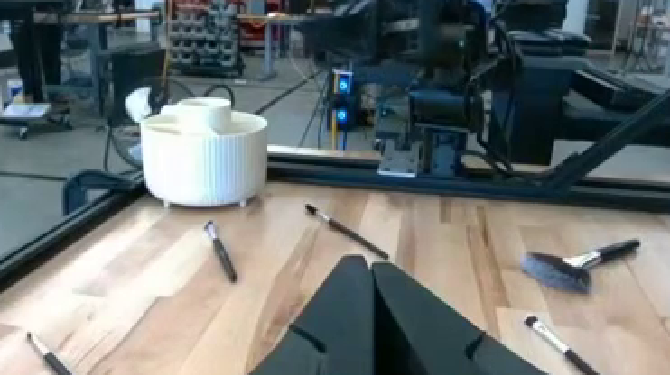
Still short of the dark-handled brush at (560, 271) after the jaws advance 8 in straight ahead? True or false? true
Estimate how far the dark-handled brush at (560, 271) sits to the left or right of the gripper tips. 6.8 in right
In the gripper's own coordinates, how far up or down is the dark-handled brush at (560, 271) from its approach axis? 6.4 in down
